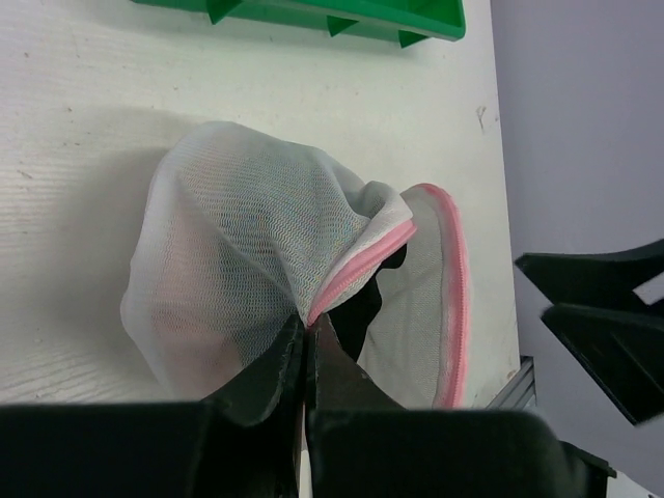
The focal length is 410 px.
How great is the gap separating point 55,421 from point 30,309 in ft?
0.656

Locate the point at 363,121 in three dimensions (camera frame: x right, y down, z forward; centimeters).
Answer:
(2.5, -12.8, 39.7)

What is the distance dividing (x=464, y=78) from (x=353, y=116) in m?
0.296

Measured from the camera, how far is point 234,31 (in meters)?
0.285

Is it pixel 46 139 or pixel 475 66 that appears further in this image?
pixel 475 66

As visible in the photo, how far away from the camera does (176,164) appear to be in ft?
0.545

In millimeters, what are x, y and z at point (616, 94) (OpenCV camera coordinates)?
(445, -252, 639)

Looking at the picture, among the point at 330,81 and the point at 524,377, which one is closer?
the point at 330,81

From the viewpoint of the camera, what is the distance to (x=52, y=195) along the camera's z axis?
0.650 feet

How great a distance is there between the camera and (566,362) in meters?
0.734

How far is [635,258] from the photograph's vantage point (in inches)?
11.52

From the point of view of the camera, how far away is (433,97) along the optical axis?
0.512m

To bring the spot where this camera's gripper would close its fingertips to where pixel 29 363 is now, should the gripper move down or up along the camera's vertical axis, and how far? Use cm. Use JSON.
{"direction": "down", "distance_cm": 2.8}

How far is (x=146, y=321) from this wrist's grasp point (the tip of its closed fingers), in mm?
66

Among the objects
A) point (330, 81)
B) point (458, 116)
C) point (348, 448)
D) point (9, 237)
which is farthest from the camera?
point (458, 116)

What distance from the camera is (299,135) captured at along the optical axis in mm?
329

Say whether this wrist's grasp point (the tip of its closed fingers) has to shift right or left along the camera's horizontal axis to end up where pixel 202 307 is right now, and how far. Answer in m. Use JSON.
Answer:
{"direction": "left", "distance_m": 0.043}

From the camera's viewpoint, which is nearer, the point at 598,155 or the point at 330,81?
the point at 330,81

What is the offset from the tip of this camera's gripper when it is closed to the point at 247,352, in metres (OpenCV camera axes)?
(-0.026, 0.013, 0.003)

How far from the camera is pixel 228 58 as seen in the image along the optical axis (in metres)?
0.280

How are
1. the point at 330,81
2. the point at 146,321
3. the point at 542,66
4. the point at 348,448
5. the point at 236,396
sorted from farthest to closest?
the point at 542,66
the point at 330,81
the point at 146,321
the point at 236,396
the point at 348,448

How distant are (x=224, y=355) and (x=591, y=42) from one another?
77.6 centimetres

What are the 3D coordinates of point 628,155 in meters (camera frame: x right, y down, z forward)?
(0.464, -0.155, 0.640)

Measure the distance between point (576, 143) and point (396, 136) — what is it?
42.0 centimetres

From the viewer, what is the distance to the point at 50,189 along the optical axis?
0.648 ft

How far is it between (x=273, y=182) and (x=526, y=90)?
0.715 meters

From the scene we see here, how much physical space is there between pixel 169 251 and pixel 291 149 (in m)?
0.067
